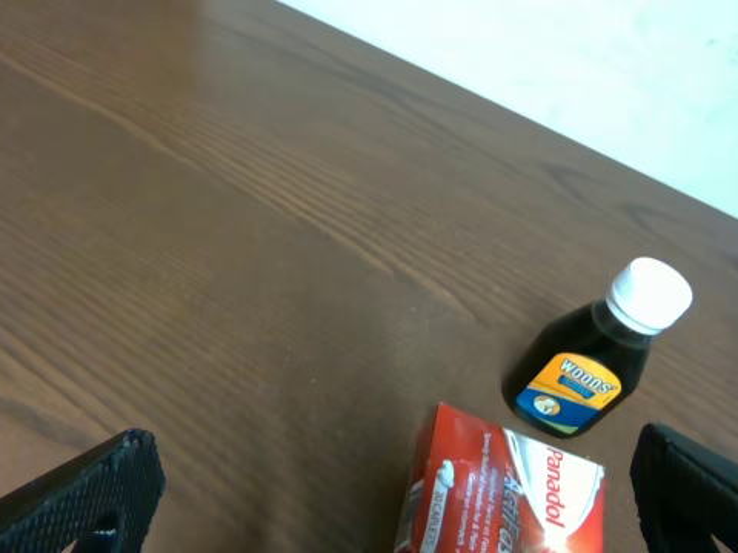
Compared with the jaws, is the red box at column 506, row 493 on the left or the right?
Right

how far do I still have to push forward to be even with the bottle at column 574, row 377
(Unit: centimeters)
About 13.1cm

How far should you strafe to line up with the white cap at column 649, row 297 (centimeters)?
Right: 11.4cm

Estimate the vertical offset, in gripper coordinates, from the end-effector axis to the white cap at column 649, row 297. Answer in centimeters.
Down: 2.9cm

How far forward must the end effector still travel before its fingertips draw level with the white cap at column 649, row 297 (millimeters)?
About 118mm

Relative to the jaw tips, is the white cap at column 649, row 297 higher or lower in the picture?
Higher

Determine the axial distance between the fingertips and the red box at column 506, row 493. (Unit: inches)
About 3.2in

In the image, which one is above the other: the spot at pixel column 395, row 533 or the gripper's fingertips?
The gripper's fingertips

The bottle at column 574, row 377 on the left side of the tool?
No

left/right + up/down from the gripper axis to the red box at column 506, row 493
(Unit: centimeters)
Right: 5.3cm; down: 10.6cm

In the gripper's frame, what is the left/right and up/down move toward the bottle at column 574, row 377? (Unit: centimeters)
Right: 9.4cm; down: 8.2cm

